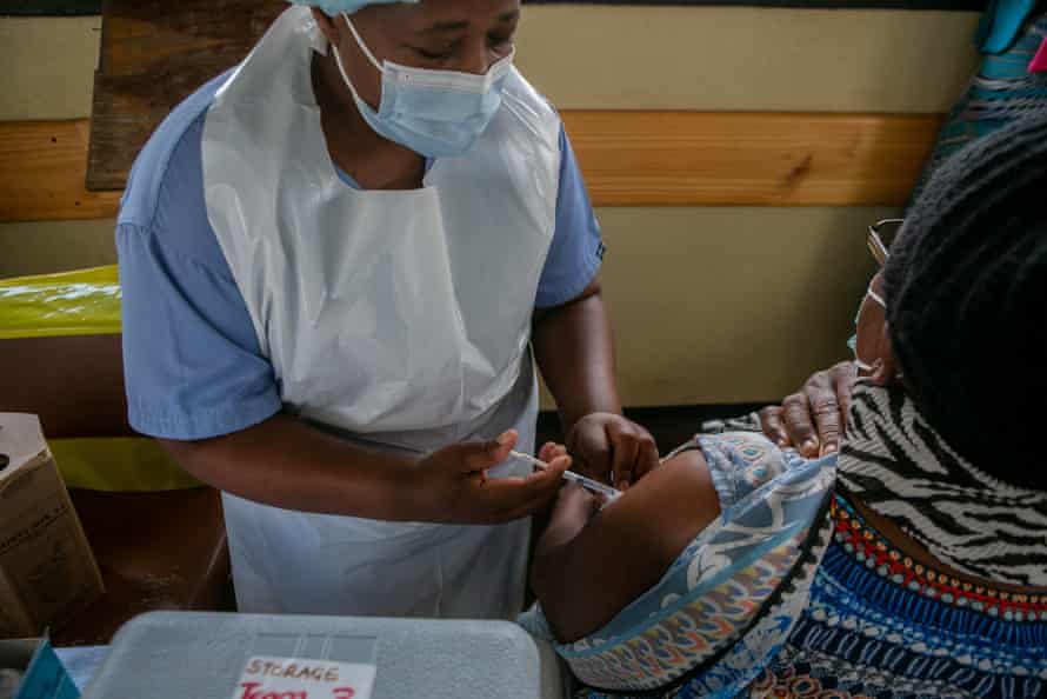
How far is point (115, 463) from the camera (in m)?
1.358
